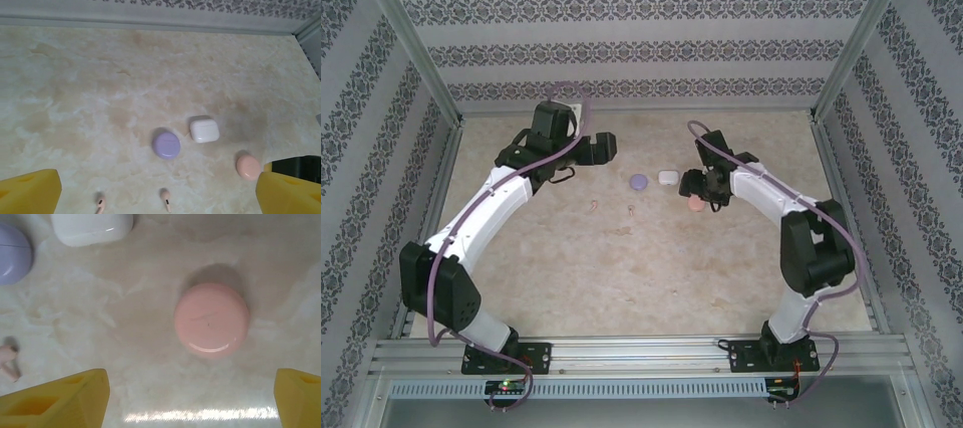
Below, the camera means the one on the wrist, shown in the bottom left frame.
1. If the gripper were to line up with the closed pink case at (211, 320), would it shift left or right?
right
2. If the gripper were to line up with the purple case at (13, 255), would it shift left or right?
left
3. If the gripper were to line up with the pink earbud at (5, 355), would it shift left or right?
left
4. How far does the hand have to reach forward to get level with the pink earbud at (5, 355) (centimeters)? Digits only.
8.5
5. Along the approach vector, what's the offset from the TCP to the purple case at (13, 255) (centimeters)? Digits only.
9.9
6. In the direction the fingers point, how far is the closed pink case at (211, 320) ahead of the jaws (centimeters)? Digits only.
5.4
